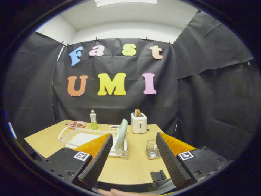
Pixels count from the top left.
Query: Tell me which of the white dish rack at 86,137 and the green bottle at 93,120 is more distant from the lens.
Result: The green bottle
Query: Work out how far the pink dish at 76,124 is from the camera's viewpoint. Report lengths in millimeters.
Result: 747 millimeters
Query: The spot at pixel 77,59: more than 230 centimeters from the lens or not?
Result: No
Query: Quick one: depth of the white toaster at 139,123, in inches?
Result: 26.6 inches
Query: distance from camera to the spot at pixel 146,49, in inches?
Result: 41.7 inches
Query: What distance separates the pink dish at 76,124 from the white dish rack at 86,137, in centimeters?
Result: 34.1 centimeters
